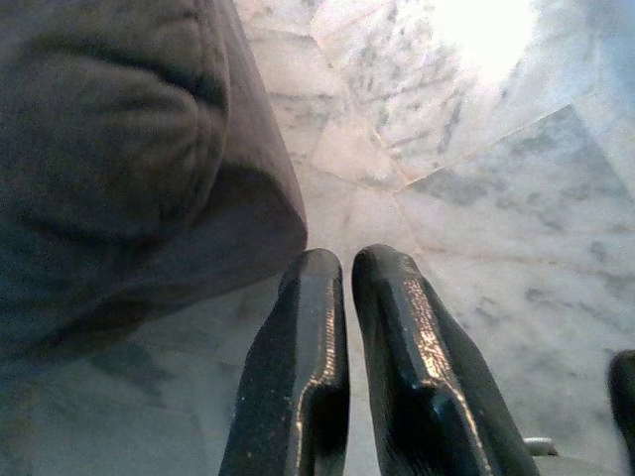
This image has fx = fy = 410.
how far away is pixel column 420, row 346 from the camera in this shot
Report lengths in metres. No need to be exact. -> Roughly 0.06 metres
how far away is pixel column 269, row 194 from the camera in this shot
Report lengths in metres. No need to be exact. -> Roughly 0.26 metres
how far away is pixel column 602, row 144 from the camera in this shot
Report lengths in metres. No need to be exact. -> Roughly 0.60 metres
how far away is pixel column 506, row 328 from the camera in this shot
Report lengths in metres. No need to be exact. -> Roughly 0.59 metres
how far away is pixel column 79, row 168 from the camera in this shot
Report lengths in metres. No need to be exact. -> Roughly 0.13 metres
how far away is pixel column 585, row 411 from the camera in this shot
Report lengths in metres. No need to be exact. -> Roughly 0.55 metres
